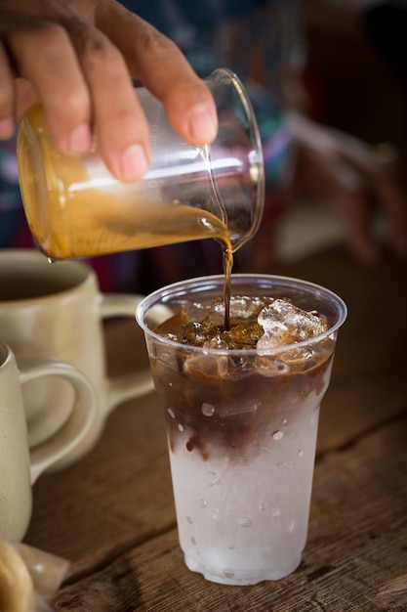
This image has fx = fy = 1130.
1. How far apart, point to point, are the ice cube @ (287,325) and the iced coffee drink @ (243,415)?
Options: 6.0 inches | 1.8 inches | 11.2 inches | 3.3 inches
1.8 inches
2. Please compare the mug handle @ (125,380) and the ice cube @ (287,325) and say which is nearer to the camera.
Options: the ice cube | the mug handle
the ice cube
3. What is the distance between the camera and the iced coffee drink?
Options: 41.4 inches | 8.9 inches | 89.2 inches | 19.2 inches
19.2 inches
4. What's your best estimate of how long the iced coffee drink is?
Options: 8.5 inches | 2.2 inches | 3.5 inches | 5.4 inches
5.4 inches
